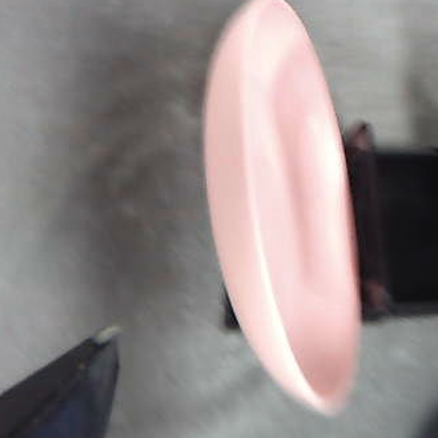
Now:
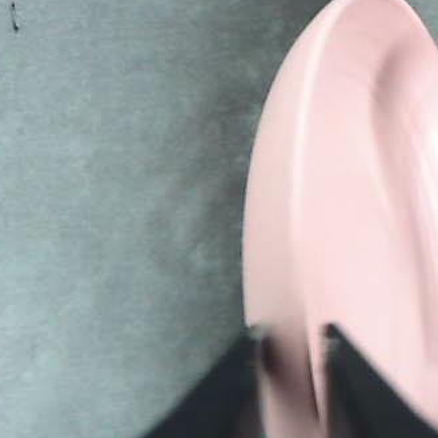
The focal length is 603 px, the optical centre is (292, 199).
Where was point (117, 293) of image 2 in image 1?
[59, 230]
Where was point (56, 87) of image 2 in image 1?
[19, 66]
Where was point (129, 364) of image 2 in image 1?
[66, 287]
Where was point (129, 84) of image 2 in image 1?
[80, 71]
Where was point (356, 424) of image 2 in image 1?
on the gripper
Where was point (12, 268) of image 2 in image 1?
out of view
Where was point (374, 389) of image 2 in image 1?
on the gripper
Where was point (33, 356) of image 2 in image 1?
out of view
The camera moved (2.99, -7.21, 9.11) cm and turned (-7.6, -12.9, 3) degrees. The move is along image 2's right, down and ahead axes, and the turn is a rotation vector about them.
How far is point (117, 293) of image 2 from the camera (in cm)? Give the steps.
In image 1: (59, 230)
Lens distortion: small
Corrected for the turn = (59, 230) rotated by (7.6, 12.9, -3) degrees = (205, 158)
Parallax in y = 158 − 293 = -135 px
Pixels from centre = 158 − 199 = -41 px
Depth = (focal length × move down − pixels from centre × move ahead) ÷ parallax = (603 × (-7.21) − (-41) × 9.11) ÷ (-135) = (-4347.63 − (-373.51)) ÷ (-135) = -3974.12 ÷ (-135) = 29.4 cm
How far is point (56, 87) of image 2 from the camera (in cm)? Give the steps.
In image 1: (19, 66)
Lens distortion: small
Corrected for the turn = (19, 66) rotated by (7.6, 12.9, -3) degrees = (155, 3)
Parallax in x = 155 − 56 = 99 px
Pixels from centre = 155 − 292 = -137 px
Depth = (focal length × move right − pixels from centre × move ahead) ÷ parallax = (603 × 2.99 − (-137) × 9.11) ÷ 99 = (1802.97 − (-1248.07)) ÷ 99 = 3051.04 ÷ 99 = 30.8 cm
